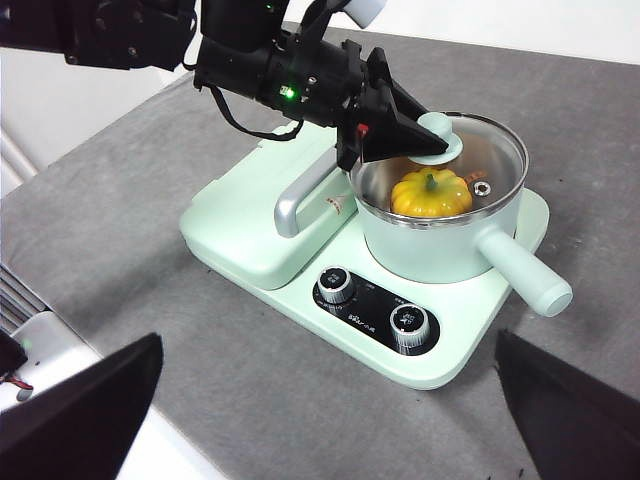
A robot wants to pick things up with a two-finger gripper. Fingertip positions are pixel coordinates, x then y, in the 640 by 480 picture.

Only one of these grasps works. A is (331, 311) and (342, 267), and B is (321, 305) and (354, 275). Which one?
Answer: B

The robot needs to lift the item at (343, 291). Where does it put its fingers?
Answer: [[311, 272], [366, 303]]

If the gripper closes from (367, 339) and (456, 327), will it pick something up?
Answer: Yes

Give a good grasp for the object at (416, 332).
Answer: [[380, 331], [441, 325]]

